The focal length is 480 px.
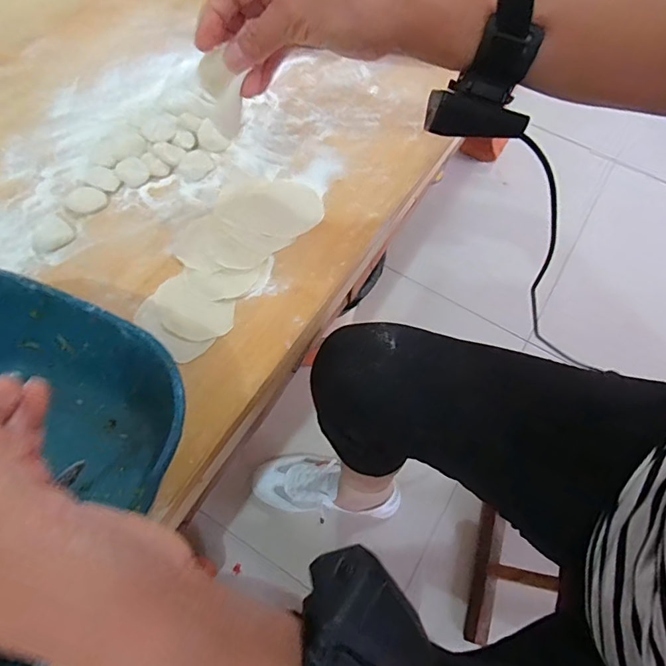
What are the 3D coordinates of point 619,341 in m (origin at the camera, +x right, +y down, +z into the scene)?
(0.569, 0.018, 0.947)

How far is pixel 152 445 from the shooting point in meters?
0.339

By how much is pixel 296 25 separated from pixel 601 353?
895 millimetres

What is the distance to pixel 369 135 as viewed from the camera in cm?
48.8

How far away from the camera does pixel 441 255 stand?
3.374 ft

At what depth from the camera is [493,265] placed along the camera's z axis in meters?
1.020

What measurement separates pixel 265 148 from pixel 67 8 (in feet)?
1.172

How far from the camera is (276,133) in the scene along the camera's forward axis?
48.4 cm

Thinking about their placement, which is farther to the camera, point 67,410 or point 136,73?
point 136,73

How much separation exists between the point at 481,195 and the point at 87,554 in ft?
3.425

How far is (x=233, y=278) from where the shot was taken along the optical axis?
1.302 ft

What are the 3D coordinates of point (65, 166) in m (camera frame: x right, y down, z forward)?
(-0.252, -0.156, 0.449)

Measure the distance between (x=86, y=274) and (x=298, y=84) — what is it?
0.986 ft

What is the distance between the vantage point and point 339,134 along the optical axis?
0.486 metres

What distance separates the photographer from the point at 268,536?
77.5cm

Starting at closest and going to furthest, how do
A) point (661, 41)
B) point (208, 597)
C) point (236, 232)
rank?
1. point (208, 597)
2. point (661, 41)
3. point (236, 232)

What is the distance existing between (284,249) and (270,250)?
0.041 feet

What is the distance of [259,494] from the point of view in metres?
0.758

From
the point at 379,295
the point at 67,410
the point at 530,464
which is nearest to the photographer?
the point at 67,410

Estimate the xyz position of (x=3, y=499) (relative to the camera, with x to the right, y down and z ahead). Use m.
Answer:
(-0.103, 0.052, 0.149)

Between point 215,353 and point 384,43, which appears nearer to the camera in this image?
point 384,43

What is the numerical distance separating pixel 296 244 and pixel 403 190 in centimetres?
11.9

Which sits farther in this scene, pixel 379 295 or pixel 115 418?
pixel 379 295
